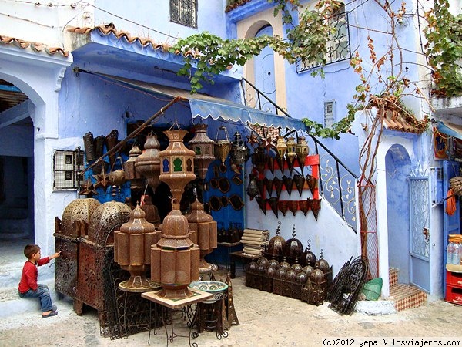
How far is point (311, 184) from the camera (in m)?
7.512
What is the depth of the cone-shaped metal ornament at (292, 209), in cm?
791.8
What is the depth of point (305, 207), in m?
7.688
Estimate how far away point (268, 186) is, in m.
8.352
